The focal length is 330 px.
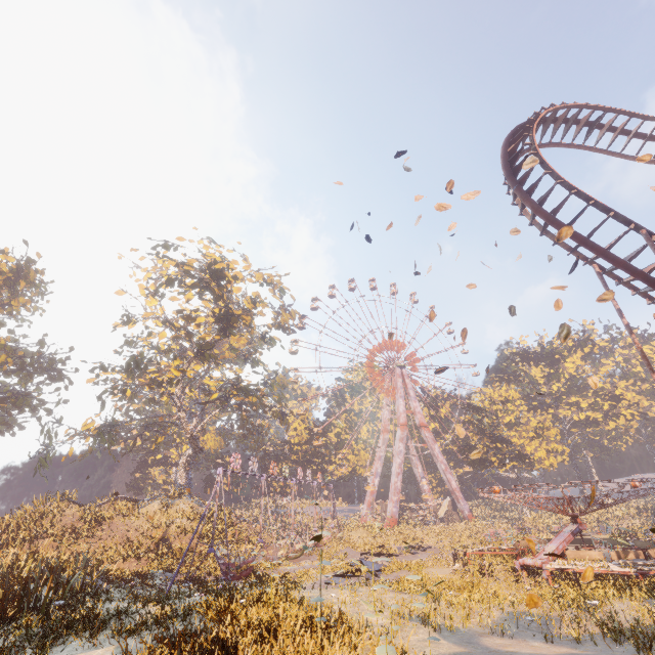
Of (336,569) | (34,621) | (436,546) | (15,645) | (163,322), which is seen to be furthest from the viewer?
(436,546)

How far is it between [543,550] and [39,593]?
72.5 feet

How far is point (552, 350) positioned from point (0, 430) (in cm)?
8341

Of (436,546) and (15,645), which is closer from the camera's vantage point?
(15,645)

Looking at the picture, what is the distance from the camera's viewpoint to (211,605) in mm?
9680

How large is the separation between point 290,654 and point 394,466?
50154mm

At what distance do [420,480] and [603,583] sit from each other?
52272 mm

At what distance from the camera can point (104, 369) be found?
2559 cm

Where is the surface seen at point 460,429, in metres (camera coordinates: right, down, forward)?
(3.12, 2.40, 7.71)

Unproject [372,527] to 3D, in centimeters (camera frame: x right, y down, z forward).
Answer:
(578, 2598, 4253)

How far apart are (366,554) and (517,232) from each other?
29.3 m

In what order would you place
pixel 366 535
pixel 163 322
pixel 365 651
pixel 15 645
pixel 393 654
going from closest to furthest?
1. pixel 393 654
2. pixel 365 651
3. pixel 15 645
4. pixel 163 322
5. pixel 366 535

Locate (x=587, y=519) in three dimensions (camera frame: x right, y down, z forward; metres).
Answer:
(35.74, 26.33, 44.94)

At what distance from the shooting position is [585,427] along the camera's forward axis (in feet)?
182

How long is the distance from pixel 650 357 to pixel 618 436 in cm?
1819

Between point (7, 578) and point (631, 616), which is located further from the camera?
point (7, 578)

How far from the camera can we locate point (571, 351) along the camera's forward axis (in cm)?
6075

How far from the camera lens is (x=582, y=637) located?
341 inches

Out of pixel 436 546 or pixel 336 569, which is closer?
pixel 336 569

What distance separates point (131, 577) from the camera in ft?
63.8

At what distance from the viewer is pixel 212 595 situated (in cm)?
1097

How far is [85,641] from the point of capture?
7.94 metres

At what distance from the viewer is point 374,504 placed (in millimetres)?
52969
